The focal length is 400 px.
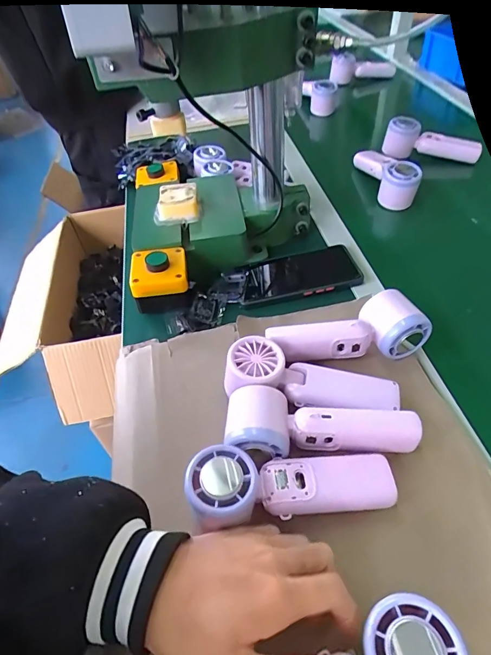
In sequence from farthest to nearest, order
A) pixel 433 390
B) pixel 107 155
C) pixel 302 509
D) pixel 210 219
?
pixel 107 155 > pixel 210 219 > pixel 433 390 > pixel 302 509

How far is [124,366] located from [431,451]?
1.056ft

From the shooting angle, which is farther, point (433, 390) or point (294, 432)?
point (433, 390)

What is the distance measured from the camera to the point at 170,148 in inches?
29.52

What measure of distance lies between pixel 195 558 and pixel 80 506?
81 millimetres

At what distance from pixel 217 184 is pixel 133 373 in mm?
307

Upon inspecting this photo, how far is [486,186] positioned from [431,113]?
0.44 m

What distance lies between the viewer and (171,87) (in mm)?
389

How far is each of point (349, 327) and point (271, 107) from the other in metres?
0.28

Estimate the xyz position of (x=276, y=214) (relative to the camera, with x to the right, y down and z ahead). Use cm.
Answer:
(4.2, -15.3, 54.4)

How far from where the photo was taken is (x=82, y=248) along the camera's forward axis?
1.05m

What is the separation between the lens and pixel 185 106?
781 mm

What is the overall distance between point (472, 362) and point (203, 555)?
427 millimetres

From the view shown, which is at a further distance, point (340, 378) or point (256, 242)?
point (256, 242)

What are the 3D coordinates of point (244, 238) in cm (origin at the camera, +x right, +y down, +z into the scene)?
(-0.1, -11.9, 53.5)

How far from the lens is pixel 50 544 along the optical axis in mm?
235

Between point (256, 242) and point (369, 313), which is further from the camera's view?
point (256, 242)

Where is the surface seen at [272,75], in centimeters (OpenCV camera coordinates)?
(3.0, -27.7, 44.0)

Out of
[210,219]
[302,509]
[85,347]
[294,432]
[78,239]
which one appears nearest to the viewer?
[302,509]

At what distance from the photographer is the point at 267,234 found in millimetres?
555

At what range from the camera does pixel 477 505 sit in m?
0.32

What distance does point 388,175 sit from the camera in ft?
2.00

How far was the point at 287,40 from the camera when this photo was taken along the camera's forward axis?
41.5 centimetres
